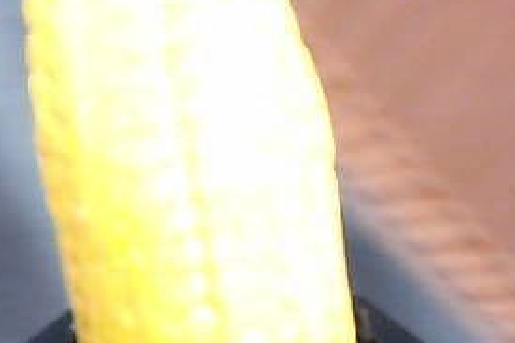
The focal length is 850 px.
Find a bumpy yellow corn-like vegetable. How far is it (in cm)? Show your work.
Location: (187, 148)
Opposite edges: (52, 215), (335, 177)
Size in pixels = √((335 − 52)² + (215 − 177)²) = 286 px
Real size ≈ 3.5 cm
Depth = focal length × real size ÷ size in pixels = 850 × 3.5 ÷ 286 = 10.4 cm
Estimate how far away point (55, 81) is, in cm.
9.9
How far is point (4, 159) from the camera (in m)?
0.43
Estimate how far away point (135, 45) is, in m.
0.10
